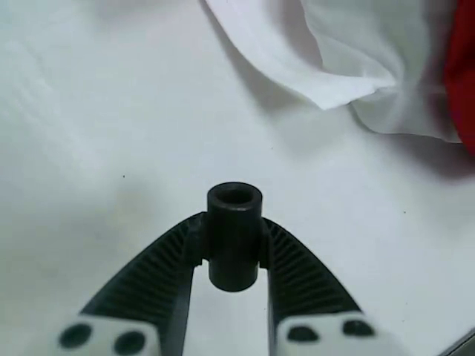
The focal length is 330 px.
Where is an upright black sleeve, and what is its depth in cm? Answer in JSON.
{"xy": [234, 223], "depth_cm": 12.0}
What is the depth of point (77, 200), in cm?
18.6
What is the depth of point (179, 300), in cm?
9.1
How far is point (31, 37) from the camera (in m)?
0.179
